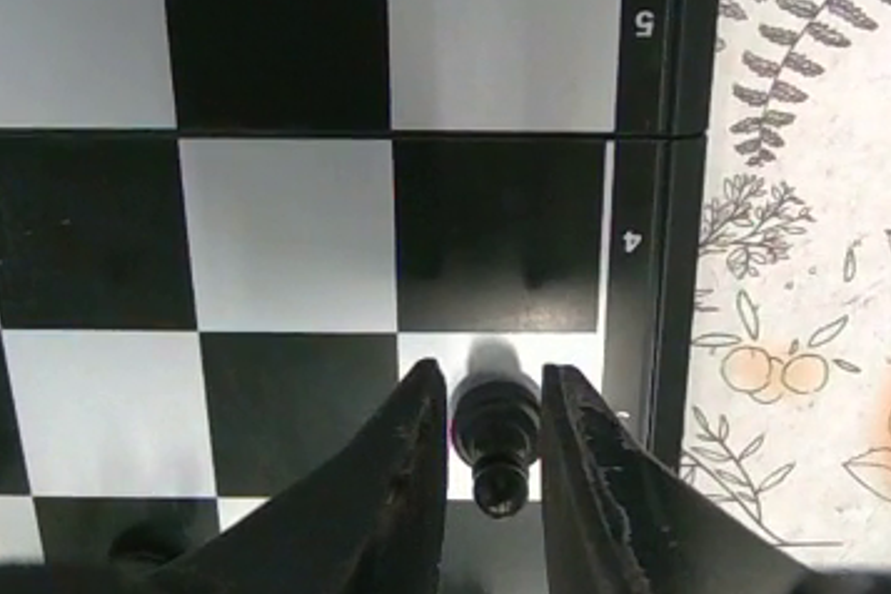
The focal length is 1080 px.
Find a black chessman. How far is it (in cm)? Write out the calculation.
Pixel: (495, 403)
Endpoints: (496, 380), (496, 517)
Size in the image = 517 - 380 = 137 px
Physical size ≈ 2.2 cm
Depth = focal length * physical size / size in the image = 1080 * 2.2 / 137 = 17.3 cm
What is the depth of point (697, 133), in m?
0.161
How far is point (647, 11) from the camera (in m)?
0.153
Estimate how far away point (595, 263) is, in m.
0.167
